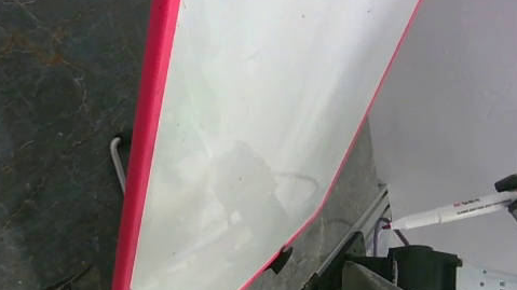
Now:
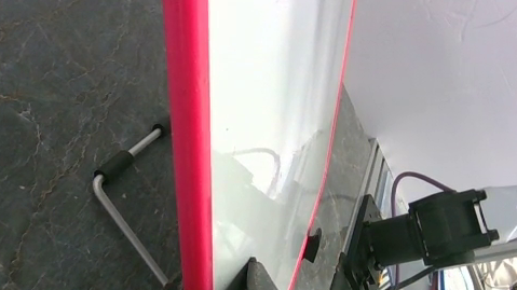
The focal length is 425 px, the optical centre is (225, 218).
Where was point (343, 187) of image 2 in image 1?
[337, 217]
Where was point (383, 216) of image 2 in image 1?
[367, 254]
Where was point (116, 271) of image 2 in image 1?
[111, 218]
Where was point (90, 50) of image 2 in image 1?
[143, 42]
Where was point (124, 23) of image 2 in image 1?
hidden
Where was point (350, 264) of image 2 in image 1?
[319, 285]
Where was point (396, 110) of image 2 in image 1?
[412, 164]
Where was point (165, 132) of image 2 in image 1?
hidden
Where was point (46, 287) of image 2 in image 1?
[56, 212]
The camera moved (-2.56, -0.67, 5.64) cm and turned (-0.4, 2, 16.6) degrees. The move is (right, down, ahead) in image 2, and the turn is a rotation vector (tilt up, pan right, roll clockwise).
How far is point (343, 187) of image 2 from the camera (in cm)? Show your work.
In image 1: (337, 217)
Lens distortion: small
With the camera's turn undone = (337, 217) rotated by (0.4, -2, -16.6) degrees = (316, 185)
Disparity in x = 316 - 343 = -27 px
Pixels from centre = 316 - 225 = 91 px
Depth = (focal length × move right - pixels from centre × move ahead) / disparity = (425 × (-2.56) - 91 × 5.64) / (-27) = (-1088 - 513.24) / (-27) = -1601.24 / (-27) = 59.3 cm
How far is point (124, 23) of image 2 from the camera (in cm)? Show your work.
In image 1: hidden, so can't triangulate
Depth by eye ≈ 29.4 cm
